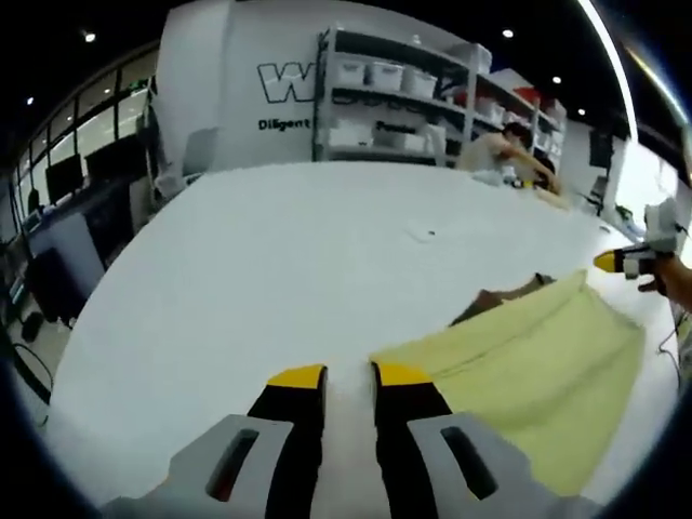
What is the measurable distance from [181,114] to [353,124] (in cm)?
161.8

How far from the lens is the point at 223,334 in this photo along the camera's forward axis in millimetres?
152

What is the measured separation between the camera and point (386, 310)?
0.189 m

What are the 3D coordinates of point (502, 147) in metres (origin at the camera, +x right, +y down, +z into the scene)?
(0.911, -0.668, 1.043)

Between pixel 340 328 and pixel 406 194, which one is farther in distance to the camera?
pixel 406 194

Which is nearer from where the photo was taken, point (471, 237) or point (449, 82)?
point (471, 237)

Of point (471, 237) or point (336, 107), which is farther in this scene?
point (336, 107)

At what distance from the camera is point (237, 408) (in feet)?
0.349

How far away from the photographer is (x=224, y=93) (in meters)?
1.535

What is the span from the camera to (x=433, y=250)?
10.98 inches

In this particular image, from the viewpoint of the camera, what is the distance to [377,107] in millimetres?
2159

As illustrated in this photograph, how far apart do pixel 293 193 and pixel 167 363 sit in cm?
39.1

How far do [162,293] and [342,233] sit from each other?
0.769 feet

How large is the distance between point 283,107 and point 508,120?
2.758 meters

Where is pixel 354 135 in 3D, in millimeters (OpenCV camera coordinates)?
(29, -1070, 1804)

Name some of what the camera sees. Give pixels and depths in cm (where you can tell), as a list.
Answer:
- white table (269, 281): 21.1 cm
- pale yellow garment (541, 367)
- brown template (508, 294): 20.1 cm

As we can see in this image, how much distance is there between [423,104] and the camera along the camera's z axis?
2.254 meters

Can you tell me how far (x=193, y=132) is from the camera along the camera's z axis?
1.451m
